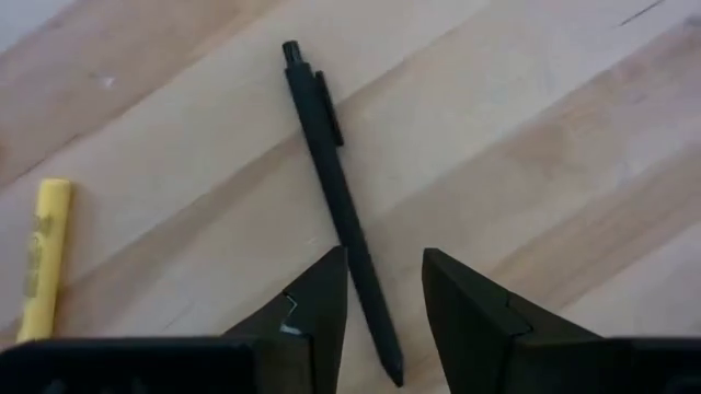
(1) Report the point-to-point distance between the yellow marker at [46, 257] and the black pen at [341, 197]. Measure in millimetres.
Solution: 132 millimeters
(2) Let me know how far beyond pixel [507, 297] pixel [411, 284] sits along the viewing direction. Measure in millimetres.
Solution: 91 millimeters.
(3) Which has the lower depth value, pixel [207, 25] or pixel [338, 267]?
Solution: Pixel [338, 267] is closer to the camera.
